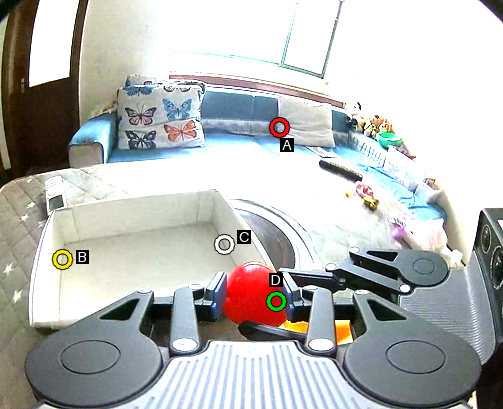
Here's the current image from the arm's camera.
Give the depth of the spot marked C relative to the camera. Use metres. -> 0.376
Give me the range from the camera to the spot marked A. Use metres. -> 1.973
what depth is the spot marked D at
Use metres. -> 0.147
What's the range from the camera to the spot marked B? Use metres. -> 0.263
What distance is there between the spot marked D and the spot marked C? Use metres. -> 0.237
